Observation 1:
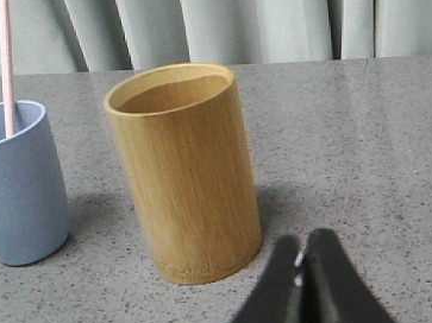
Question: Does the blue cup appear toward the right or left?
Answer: left

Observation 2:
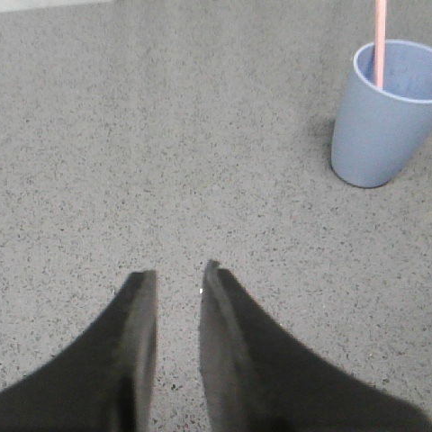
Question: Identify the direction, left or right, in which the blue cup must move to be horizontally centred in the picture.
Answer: left

